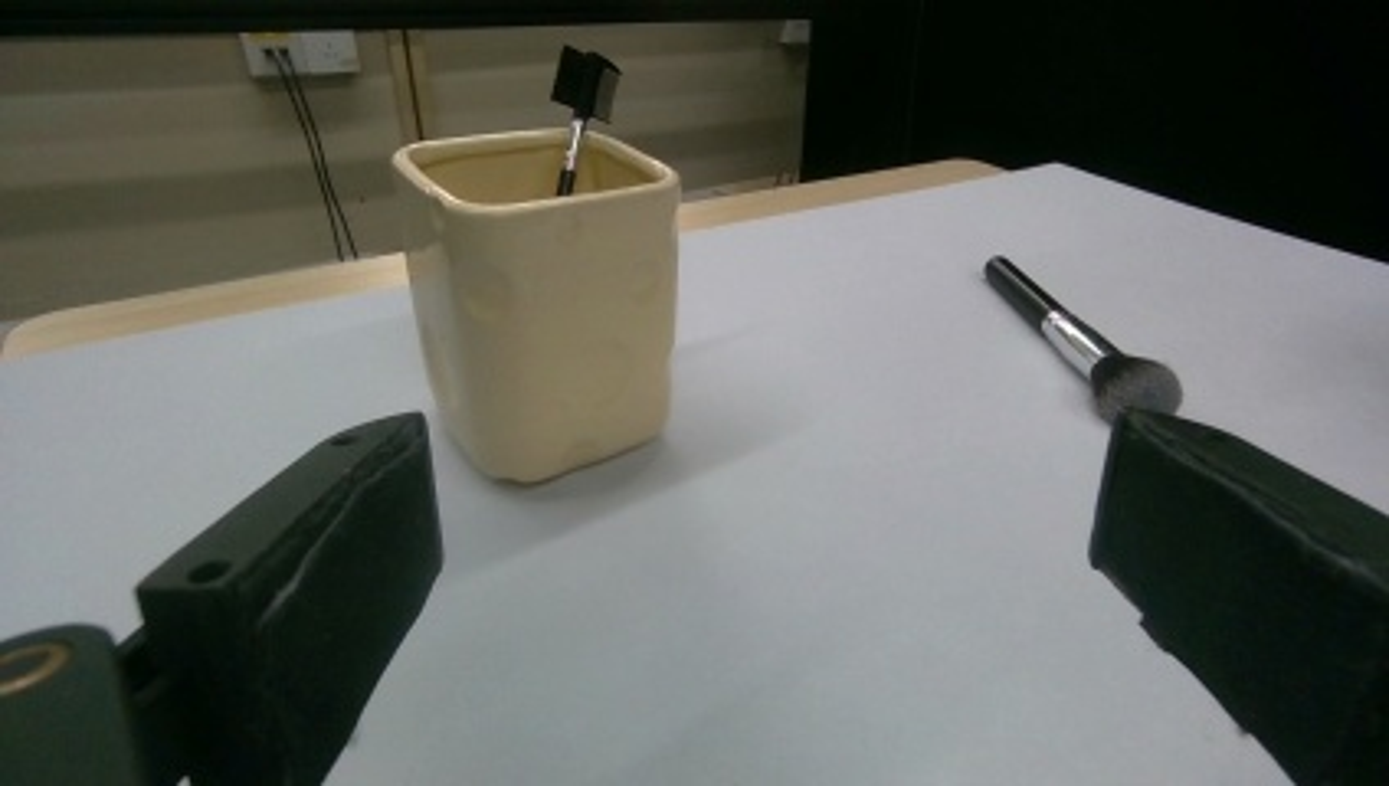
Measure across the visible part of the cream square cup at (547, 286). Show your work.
True size ≈ 13.0 cm
Endpoints: (533, 133), (565, 469)
Size in the image = √((565 − 533)² + (469 − 133)²) = 338 px
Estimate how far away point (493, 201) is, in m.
0.273
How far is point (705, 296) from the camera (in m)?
0.408
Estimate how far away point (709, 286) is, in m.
0.419
